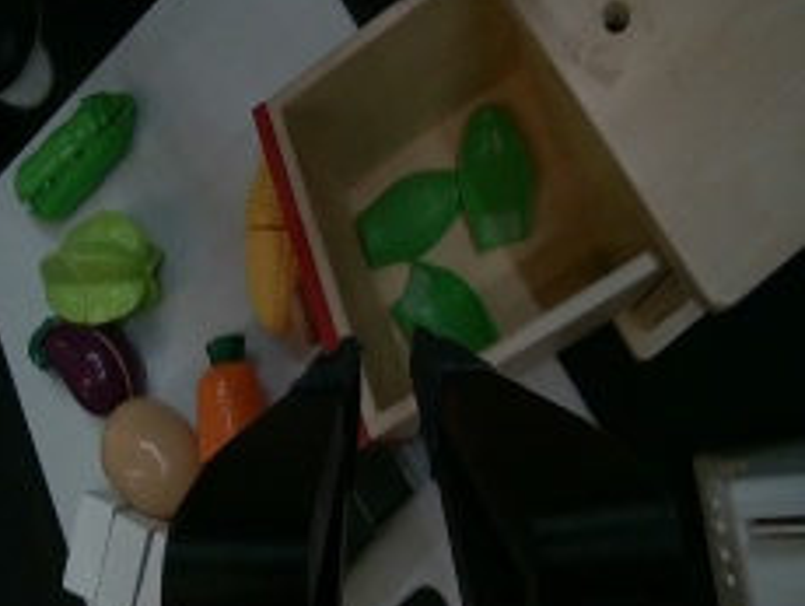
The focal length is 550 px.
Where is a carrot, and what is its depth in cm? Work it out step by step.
Pixel: (232, 394)
Endpoints: (197, 397), (264, 397)
Size in pixels = 264 - 197 = 67 px
Physical size ~ 3.5 cm
Depth = focal length * physical size / size in pixels = 550 * 3.5 / 67 = 28.7 cm
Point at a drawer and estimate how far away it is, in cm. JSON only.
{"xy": [397, 99], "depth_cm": 27.3}
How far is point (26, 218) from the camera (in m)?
0.383
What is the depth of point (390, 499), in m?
0.249
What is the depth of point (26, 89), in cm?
38.4
